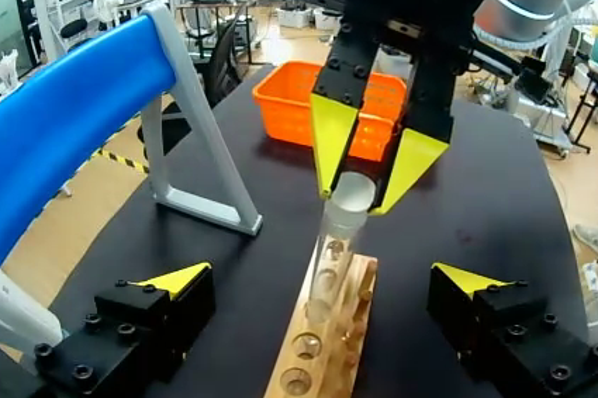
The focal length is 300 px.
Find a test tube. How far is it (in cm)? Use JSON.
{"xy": [348, 207], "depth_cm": 11.7}
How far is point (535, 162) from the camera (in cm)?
48.9
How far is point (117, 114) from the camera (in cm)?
17.7
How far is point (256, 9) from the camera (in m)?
4.40
